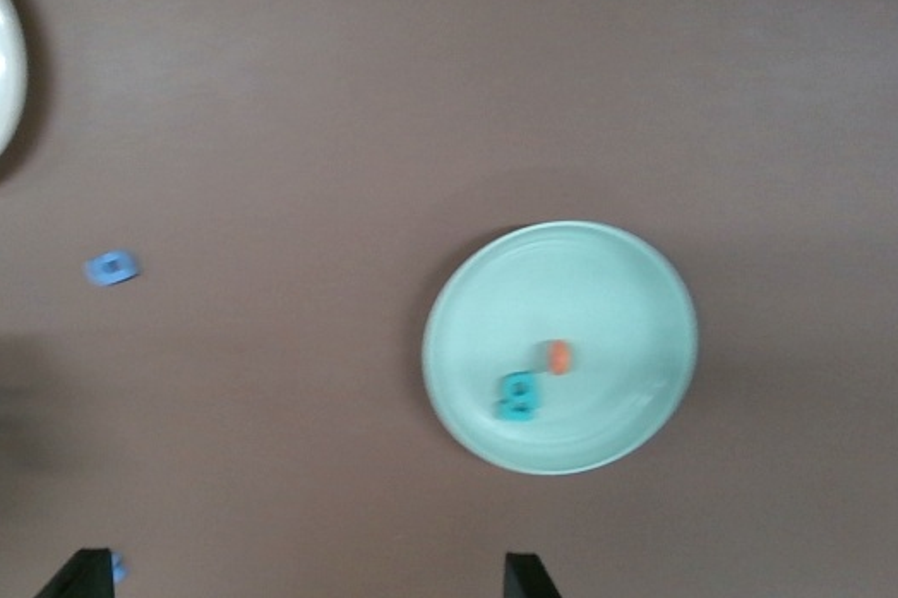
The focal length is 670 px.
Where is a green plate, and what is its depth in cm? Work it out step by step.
Pixel: (581, 281)
Endpoints: (424, 347), (694, 347)
Span in the image = 694 - 424 = 270 px
Actual span ≈ 19.9 cm
Depth = focal length · actual span / span in the image = 670 · 19.9 / 270 = 49.4 cm
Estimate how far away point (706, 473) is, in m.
0.54
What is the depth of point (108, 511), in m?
0.58
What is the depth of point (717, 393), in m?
0.52
